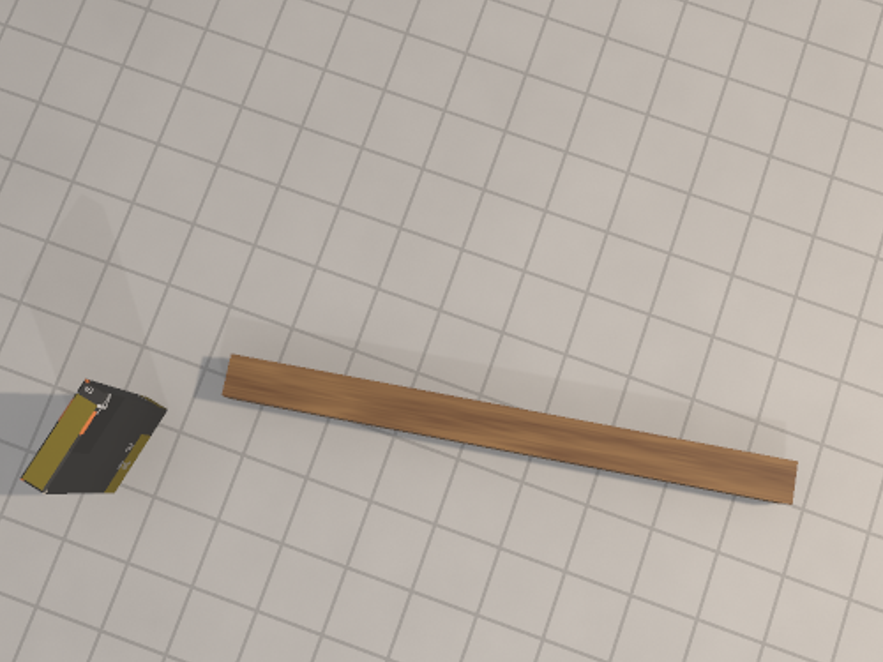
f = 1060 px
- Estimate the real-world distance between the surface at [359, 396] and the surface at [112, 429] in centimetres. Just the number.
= 8.9
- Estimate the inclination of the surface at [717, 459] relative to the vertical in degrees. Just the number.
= 90
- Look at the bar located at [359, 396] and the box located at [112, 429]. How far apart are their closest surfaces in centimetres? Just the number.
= 2.4
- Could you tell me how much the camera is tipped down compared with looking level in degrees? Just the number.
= 81
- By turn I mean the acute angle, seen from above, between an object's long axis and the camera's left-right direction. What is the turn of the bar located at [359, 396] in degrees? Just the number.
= 11
